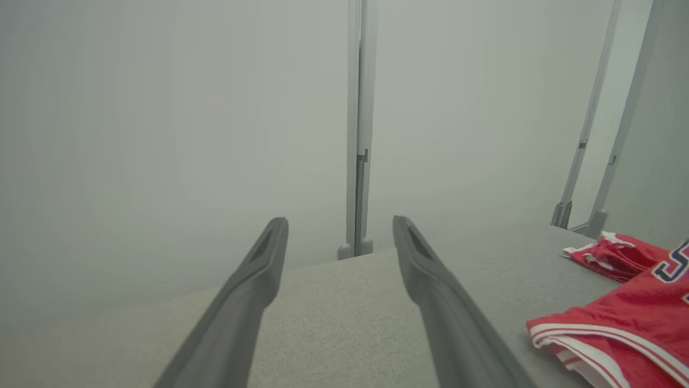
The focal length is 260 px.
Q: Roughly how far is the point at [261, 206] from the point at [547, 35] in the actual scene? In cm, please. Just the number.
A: 101.8
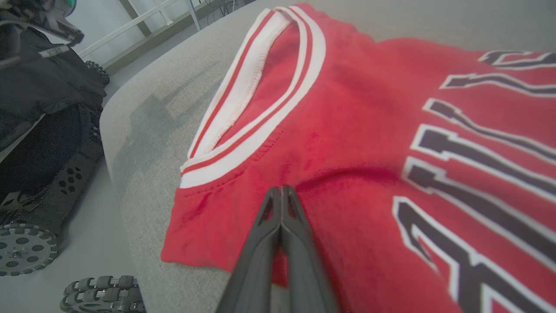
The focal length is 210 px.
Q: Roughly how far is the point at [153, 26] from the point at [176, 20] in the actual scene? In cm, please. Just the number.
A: 23.8
